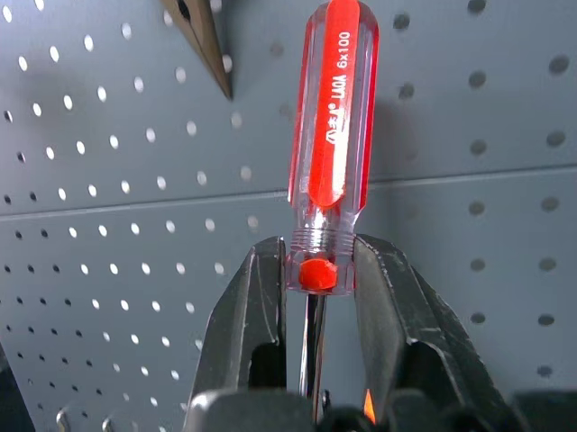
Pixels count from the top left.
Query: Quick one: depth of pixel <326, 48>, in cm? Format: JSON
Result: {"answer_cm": 10.4}
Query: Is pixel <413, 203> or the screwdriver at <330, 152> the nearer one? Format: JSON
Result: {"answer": "screwdriver at <330, 152>"}
